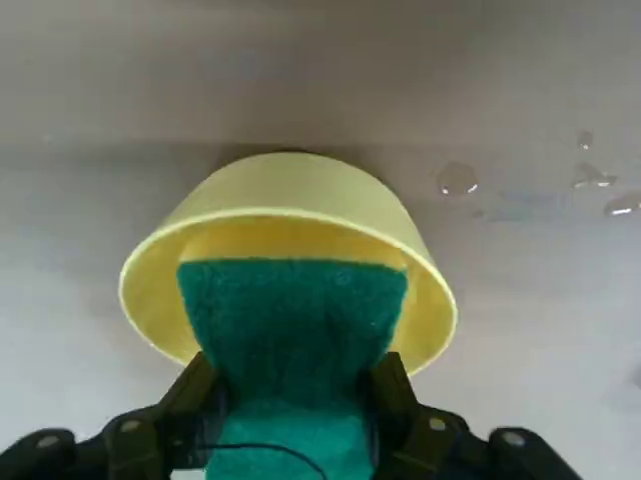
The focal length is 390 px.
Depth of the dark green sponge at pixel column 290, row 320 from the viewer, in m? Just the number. 0.110
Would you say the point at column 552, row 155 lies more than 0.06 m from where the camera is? yep
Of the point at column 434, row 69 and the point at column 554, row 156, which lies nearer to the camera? point at column 434, row 69
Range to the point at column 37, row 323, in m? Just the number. 0.233
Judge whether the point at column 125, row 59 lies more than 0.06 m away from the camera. yep
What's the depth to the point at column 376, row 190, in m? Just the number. 0.130
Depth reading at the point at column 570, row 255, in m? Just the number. 0.171
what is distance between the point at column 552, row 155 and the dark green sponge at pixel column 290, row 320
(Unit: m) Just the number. 0.106
